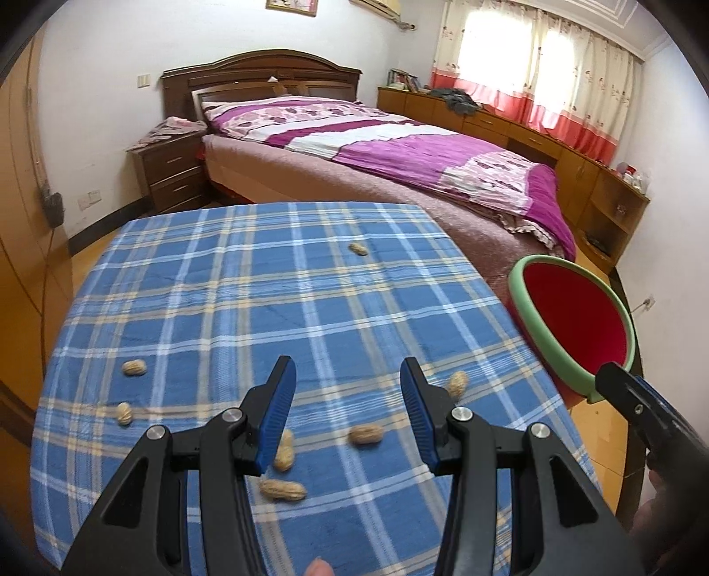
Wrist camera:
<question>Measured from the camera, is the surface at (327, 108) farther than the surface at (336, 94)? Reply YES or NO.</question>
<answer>NO</answer>
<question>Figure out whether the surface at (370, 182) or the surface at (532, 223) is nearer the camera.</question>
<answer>the surface at (532, 223)</answer>
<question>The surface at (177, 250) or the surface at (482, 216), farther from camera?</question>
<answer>the surface at (482, 216)</answer>
